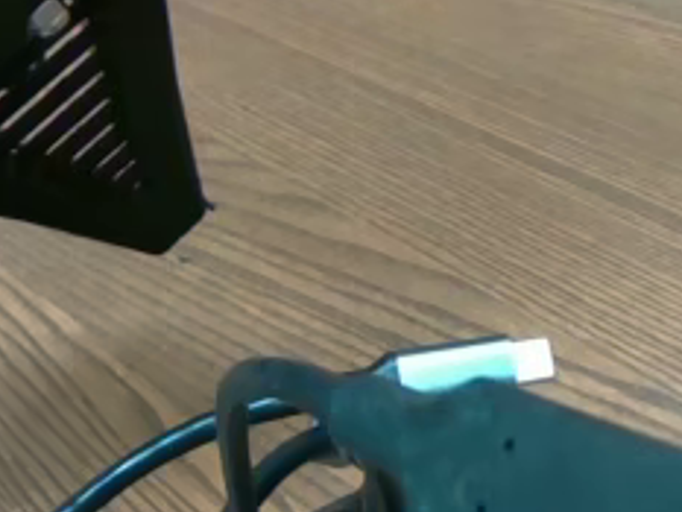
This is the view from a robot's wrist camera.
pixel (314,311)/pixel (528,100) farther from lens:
Pixel (528,100)
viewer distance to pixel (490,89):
0.504 meters
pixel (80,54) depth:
0.159 meters
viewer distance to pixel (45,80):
0.158 meters
